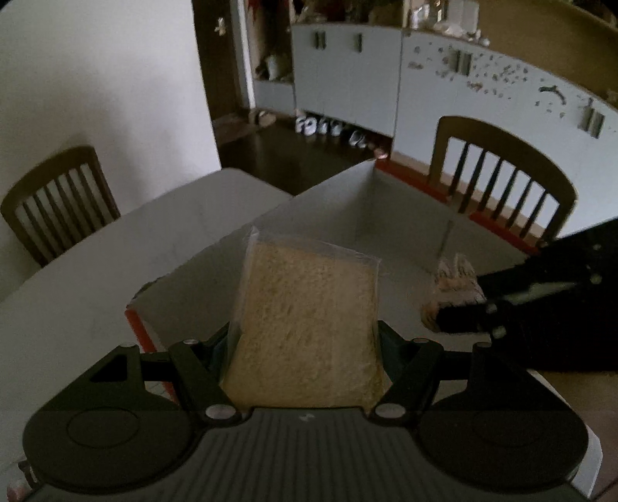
[request] Depth reading at pixel (409, 244)? Give it in centimeters. Answer in JSON.
[reply] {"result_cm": 30.3}
[request] Depth reading at pixel (462, 42)? Give it in centimeters. Answer in JSON.
[reply] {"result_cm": 106.7}
[request] Depth reading at pixel (93, 250)? Give it in centimeters. Answer in JSON.
[reply] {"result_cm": 37.0}
